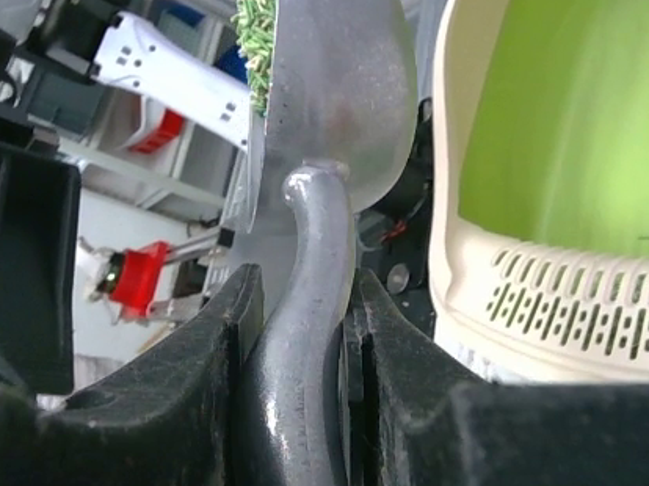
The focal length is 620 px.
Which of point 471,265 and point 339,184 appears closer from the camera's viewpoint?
point 339,184

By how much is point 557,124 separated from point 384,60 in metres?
0.38

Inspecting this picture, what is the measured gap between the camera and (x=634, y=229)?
15.99 inches

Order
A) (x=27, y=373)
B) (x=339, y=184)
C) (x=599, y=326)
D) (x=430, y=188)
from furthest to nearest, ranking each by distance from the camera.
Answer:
1. (x=430, y=188)
2. (x=599, y=326)
3. (x=27, y=373)
4. (x=339, y=184)

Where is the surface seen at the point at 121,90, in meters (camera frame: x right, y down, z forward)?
(-0.723, -0.545, 2.170)

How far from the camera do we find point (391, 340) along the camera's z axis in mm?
97

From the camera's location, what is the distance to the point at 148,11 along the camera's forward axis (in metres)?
2.27

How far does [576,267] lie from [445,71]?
159mm

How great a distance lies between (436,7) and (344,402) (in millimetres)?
682

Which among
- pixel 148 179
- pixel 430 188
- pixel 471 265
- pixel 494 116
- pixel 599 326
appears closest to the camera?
pixel 599 326

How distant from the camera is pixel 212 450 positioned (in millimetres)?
78

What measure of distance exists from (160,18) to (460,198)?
7.279ft

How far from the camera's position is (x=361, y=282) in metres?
0.13

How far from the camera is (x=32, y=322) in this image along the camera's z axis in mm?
179

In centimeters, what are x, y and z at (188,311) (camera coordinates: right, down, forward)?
(-22.6, 11.2, 104.2)

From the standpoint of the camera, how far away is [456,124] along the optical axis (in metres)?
0.42

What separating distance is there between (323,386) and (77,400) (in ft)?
0.14

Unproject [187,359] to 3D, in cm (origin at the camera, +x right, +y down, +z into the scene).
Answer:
(-1.9, 1.6, 8.9)

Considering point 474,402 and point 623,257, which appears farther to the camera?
point 623,257

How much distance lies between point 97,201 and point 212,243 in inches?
58.57

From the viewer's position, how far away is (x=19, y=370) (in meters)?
0.17

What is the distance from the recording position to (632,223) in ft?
1.34

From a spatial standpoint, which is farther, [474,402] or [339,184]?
[339,184]
